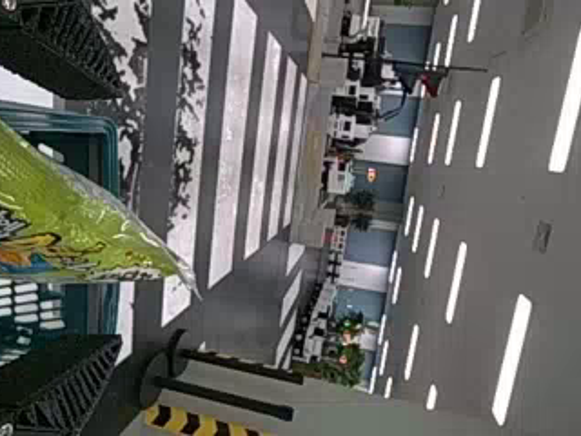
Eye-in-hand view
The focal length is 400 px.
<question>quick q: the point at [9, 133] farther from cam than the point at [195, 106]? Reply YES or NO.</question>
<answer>NO</answer>
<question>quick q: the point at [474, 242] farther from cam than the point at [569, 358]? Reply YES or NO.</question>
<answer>YES</answer>
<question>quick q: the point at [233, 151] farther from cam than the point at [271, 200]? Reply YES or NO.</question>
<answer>NO</answer>
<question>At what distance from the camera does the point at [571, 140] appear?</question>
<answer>11.0 feet</answer>
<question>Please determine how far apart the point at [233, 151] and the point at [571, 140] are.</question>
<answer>9.2 feet</answer>
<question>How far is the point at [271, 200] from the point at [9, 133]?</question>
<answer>15.6 feet</answer>
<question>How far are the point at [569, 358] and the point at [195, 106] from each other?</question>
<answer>10.2 feet</answer>
